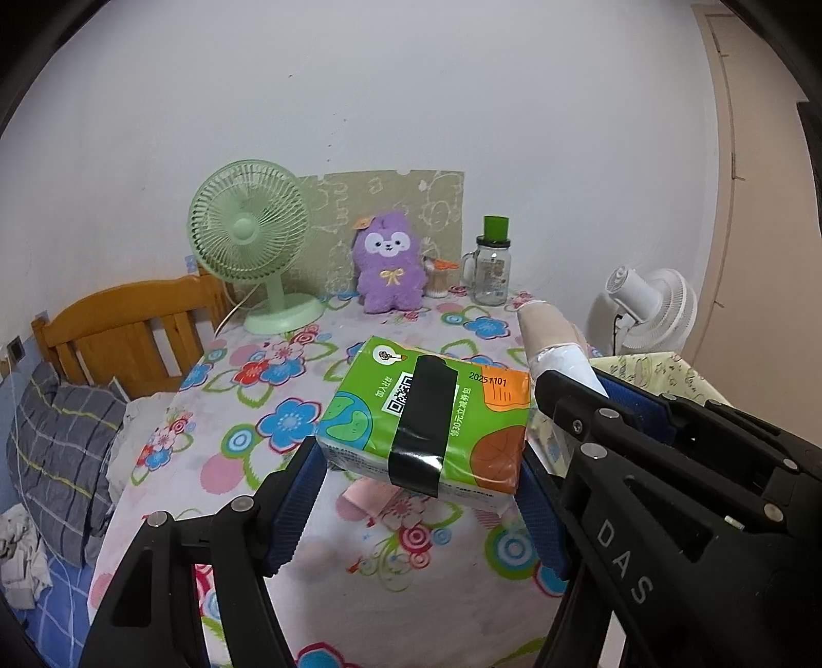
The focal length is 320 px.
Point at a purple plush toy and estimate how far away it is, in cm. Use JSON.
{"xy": [391, 267], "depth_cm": 59.8}
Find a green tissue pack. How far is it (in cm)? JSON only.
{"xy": [360, 411], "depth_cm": 10.9}
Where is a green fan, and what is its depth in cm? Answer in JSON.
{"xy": [252, 226], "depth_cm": 41.2}
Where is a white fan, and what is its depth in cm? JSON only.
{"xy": [653, 309], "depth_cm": 66.7}
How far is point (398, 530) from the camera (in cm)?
24.4
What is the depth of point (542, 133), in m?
0.586
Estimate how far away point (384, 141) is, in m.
0.566
